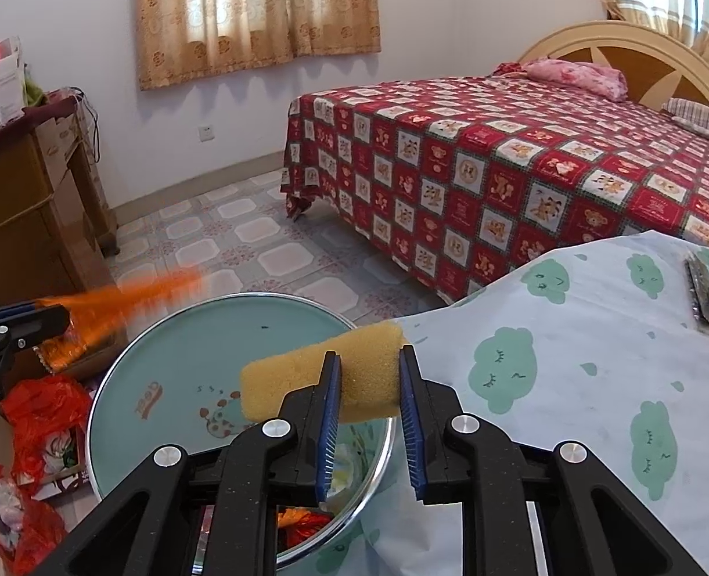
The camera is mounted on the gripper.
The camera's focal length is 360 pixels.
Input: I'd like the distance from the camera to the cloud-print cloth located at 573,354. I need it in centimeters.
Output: 21cm
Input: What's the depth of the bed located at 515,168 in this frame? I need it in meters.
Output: 0.60m
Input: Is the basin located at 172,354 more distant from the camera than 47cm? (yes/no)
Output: no
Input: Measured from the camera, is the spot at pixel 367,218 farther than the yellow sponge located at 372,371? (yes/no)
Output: yes
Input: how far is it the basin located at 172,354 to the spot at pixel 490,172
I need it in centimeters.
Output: 64cm
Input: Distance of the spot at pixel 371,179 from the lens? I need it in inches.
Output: 40in
